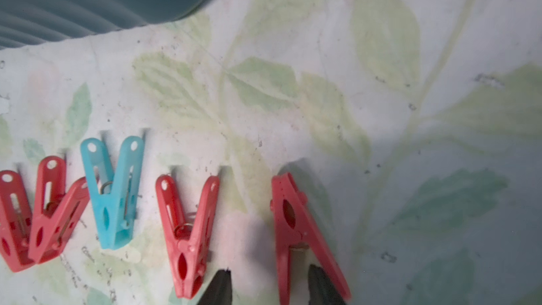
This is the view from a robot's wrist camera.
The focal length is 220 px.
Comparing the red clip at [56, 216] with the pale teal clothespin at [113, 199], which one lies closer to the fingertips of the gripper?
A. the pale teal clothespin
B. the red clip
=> A
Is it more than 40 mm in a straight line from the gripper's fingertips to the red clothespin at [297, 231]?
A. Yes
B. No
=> B
